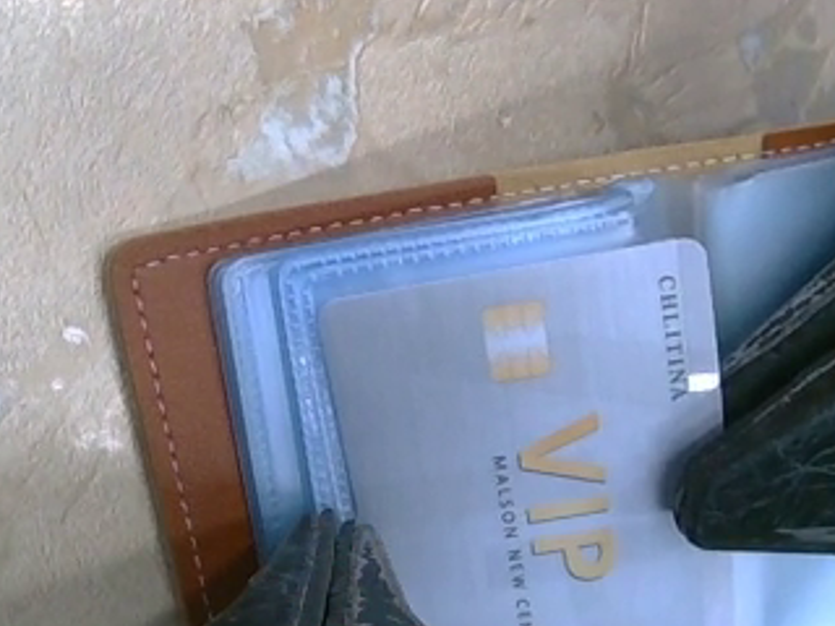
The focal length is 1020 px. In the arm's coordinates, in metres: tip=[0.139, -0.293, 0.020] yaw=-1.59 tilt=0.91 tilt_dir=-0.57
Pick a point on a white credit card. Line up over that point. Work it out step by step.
White credit card: pixel (520, 405)
Spot straight below the gripper: (297, 528)
Gap right in the image ≈ 0.020 m
Gap up in the image ≈ 0.020 m
Image right, in the arm's axes = (cos(yaw), sin(yaw)) = (cos(-1.59), sin(-1.59)) = (-0.019, -1.000)
Image up, in the arm's axes = (-sin(yaw), cos(yaw)) = (1.000, -0.019)
Move = gap right · image right + gap up · image up = 0.020 · (-0.019, -1.000) + 0.020 · (1.000, -0.019) = (0.020, -0.020) m
Goal = tip + move = (0.139, -0.293) + (0.020, -0.020) = (0.159, -0.313) m
Distance to move = √(0.020² + (-0.020)²) = 0.028 m
Already lined up (within 0.02 m)? 0.028 ≥ 0.02, so no
